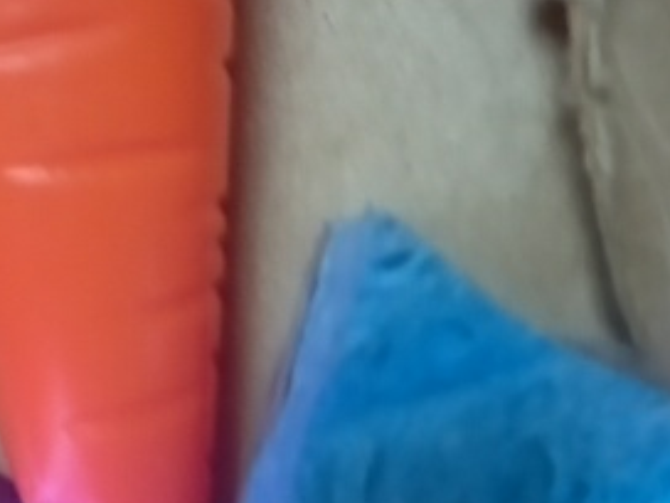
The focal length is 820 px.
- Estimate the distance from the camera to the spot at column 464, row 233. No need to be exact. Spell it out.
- Sixty-four millimetres.
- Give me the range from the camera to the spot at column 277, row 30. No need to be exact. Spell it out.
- Sixty-five millimetres.
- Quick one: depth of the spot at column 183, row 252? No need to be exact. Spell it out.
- Fifty-four millimetres.
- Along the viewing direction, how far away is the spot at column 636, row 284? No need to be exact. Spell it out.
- Sixty-four millimetres.
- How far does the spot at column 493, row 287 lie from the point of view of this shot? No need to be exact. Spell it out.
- Sixty-four millimetres.
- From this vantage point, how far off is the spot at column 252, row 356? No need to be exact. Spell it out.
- Sixty-three millimetres.
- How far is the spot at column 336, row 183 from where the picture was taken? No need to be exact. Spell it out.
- Sixty-four millimetres.
